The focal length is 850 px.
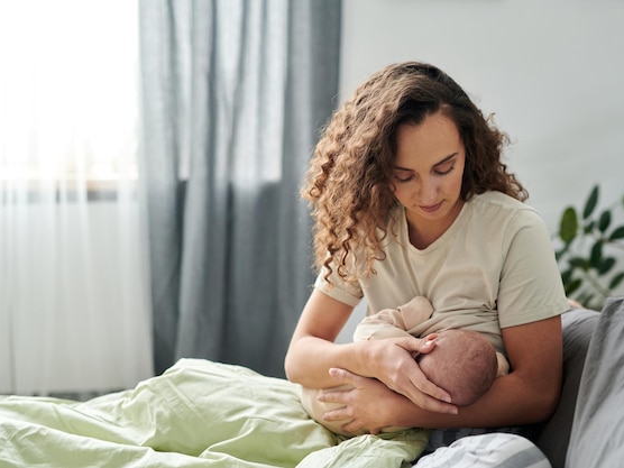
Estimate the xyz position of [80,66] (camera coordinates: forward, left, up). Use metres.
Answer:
(2.91, 0.79, 0.57)

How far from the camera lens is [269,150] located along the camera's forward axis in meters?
3.06

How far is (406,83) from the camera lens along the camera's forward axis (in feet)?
5.09

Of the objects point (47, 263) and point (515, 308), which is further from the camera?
point (47, 263)

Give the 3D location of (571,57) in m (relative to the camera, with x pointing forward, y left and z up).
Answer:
(3.23, -0.99, 0.67)

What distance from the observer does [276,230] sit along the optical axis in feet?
10.1

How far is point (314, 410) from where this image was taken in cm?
170

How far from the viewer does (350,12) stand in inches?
121

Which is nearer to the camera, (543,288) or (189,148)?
(543,288)

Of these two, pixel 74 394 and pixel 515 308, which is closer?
pixel 515 308

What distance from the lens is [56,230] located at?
298 cm

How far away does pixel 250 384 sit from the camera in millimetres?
1783

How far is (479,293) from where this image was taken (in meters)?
1.62

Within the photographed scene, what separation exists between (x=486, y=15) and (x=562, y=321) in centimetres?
170

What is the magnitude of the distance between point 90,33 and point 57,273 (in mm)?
843

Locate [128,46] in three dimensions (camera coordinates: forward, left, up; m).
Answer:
(2.93, 0.63, 0.65)

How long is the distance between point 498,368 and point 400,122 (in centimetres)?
48

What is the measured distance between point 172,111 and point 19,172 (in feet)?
1.84

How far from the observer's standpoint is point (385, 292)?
1744mm

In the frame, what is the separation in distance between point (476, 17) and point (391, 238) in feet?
5.53

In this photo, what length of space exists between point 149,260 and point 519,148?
4.77 feet
